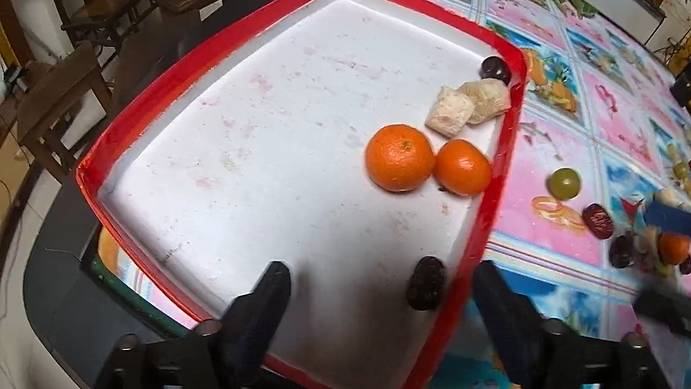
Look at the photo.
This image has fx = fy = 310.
If the green fruit @ (565, 183) stays put, which way does the dark round fruit @ (425, 288) go to reach it, right or left?
right
To be placed on the green fruit @ (565, 183), does the dark round fruit @ (425, 288) have to go down or up in the frame?
up
